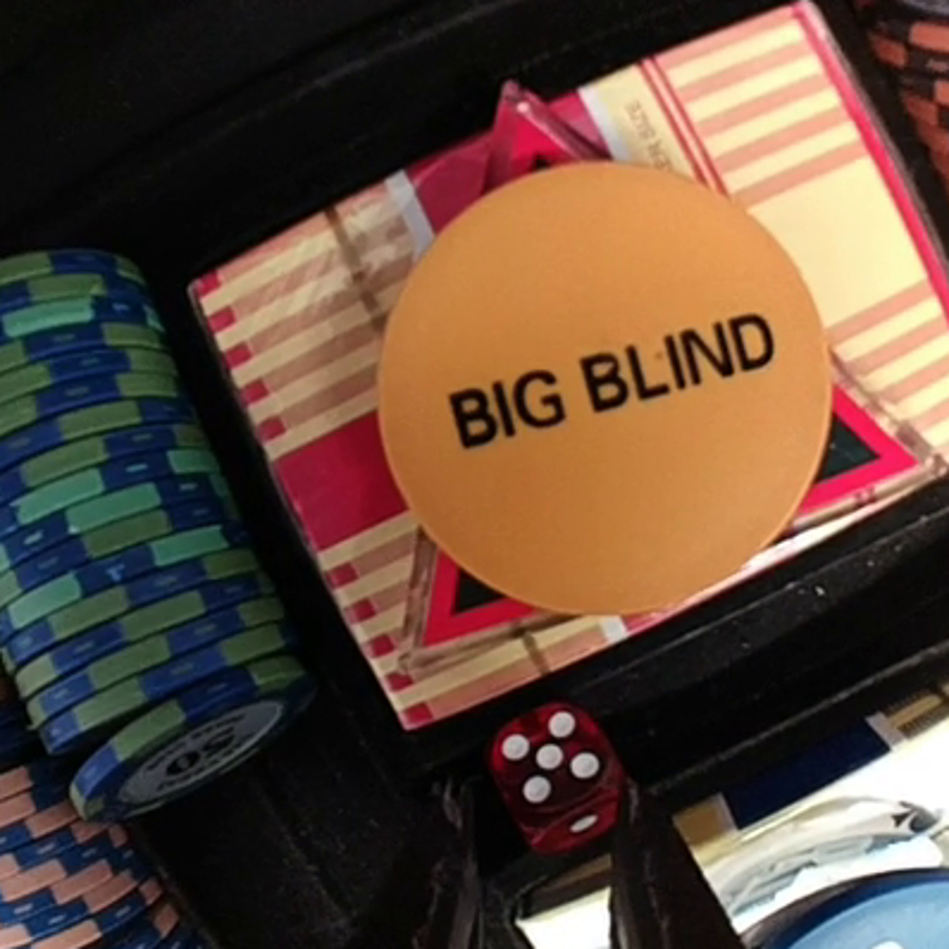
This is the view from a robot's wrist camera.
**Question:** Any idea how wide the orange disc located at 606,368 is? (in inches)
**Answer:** Maybe 1.9 in.

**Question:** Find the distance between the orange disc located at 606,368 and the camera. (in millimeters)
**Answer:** That's 83 mm.

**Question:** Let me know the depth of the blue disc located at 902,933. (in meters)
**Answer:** 0.086 m, roughly.

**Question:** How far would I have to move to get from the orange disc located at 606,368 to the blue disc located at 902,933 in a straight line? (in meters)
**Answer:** That's roughly 0.085 m.

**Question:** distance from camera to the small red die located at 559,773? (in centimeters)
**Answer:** Approximately 9.8 cm.

